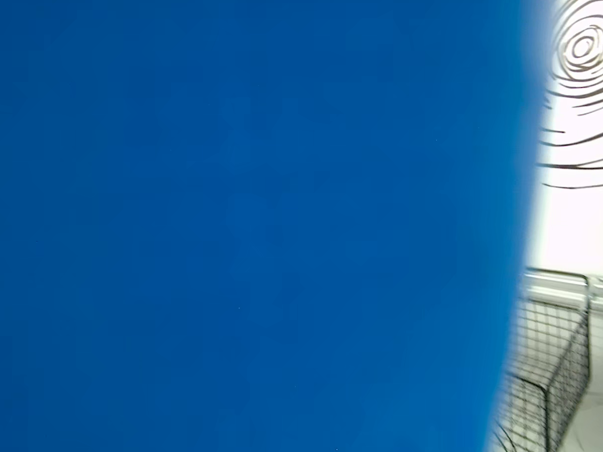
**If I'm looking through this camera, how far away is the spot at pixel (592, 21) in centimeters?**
31.6

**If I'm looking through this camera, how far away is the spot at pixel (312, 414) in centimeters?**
18.3

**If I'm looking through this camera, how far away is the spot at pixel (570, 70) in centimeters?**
34.1

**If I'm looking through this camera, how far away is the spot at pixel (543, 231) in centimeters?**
40.6

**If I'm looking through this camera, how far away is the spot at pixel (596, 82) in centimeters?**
32.6

